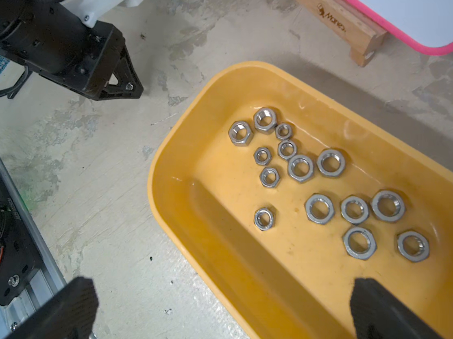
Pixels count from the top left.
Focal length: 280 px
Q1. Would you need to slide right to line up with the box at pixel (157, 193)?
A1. no

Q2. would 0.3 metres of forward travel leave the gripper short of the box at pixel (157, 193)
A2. no

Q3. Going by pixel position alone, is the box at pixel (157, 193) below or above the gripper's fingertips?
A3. above

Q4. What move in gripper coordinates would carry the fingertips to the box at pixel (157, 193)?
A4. left: 0.063 metres, then down: 0.069 metres, then forward: 0.146 metres

